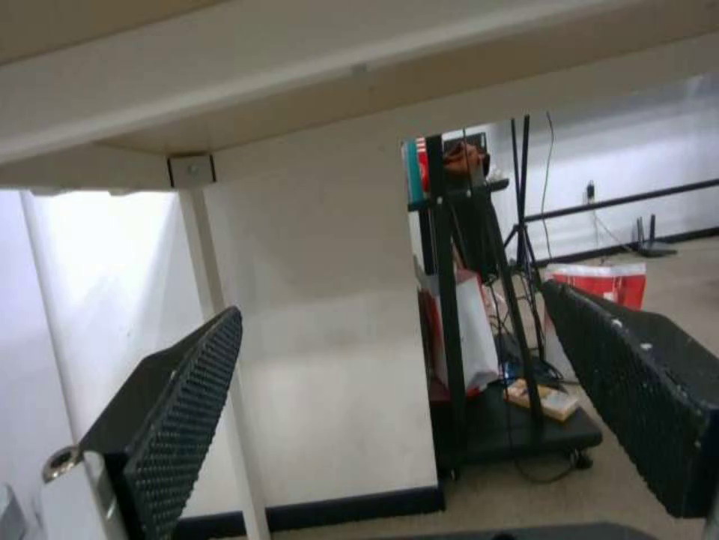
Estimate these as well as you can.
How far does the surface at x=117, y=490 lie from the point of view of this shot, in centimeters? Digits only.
6.8
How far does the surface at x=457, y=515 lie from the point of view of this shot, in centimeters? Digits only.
89.0
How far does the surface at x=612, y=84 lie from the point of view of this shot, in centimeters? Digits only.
65.2
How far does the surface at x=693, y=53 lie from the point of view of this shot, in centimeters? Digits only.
63.3
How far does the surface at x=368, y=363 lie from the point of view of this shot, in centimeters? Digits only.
88.6
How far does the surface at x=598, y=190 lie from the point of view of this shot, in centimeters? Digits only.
280.6
